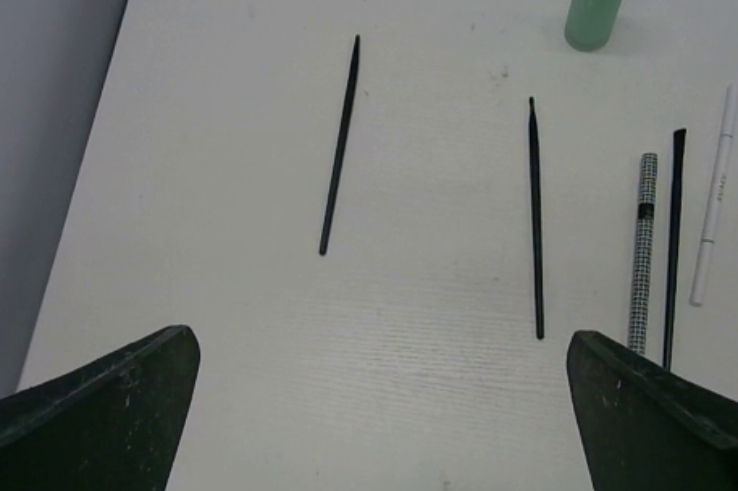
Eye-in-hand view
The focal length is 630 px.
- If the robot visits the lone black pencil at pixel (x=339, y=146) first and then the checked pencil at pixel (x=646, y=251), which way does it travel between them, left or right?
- right
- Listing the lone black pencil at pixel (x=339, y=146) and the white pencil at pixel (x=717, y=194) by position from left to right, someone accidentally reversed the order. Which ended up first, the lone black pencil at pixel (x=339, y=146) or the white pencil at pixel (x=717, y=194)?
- the white pencil
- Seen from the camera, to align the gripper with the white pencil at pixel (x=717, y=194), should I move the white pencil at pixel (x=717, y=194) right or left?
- left
